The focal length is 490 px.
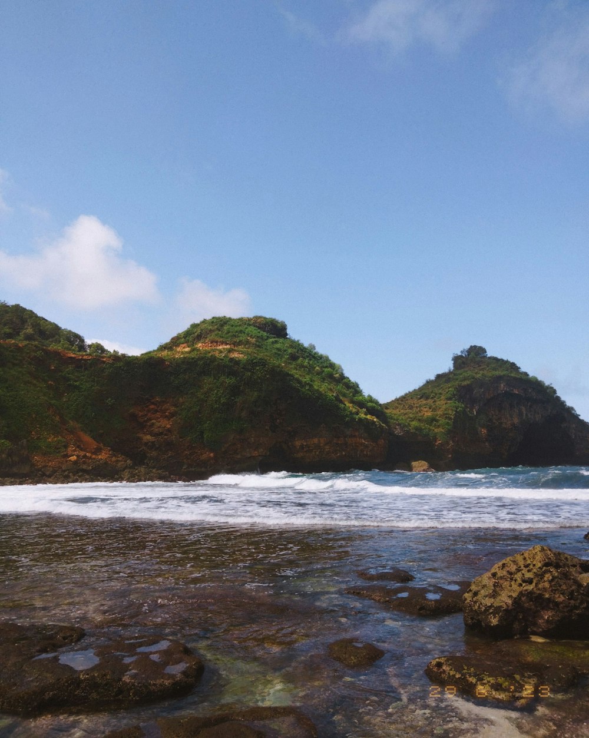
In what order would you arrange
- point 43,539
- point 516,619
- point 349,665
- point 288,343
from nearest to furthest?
point 349,665 < point 516,619 < point 43,539 < point 288,343

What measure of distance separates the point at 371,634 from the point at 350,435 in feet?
129

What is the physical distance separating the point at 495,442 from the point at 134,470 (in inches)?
1692

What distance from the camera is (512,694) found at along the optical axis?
10.8 feet

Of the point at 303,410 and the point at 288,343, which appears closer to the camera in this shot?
the point at 303,410

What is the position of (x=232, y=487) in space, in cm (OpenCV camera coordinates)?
(-336, 644, 2633)

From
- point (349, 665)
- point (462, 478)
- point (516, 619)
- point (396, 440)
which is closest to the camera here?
point (349, 665)

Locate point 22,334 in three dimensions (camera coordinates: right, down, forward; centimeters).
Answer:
(-2637, -336, 4706)

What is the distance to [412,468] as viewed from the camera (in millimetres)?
49688

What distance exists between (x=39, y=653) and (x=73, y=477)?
98.1ft

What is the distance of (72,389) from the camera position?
37.1 meters

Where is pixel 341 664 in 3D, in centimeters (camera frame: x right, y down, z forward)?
(36, 230, 379)

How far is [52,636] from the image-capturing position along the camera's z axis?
13.5 feet

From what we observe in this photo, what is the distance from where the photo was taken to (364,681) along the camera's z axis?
11.5ft

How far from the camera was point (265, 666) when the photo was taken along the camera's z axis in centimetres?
376

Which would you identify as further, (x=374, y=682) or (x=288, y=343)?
(x=288, y=343)

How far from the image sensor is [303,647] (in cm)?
411

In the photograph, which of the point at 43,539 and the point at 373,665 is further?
the point at 43,539

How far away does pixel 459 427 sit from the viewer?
179 feet

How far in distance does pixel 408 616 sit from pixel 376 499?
12.7 meters

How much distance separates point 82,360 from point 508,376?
4882 centimetres

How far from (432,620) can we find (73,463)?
31349 mm

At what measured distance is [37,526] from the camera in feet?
36.6
